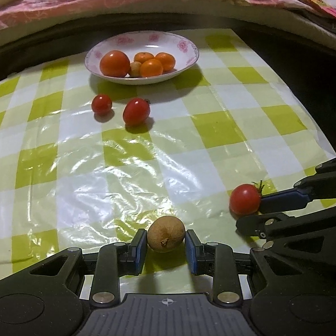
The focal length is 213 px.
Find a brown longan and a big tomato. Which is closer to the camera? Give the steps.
Brown longan: at (166, 233), depth ≈ 14.0 cm
Big tomato: at (114, 63), depth ≈ 24.3 cm
Comparison: 14.0 < 24.3
Closer: brown longan
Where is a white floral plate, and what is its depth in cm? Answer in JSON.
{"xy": [184, 55], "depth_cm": 30.5}
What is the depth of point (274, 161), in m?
0.222
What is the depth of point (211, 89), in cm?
28.4
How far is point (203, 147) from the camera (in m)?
0.230
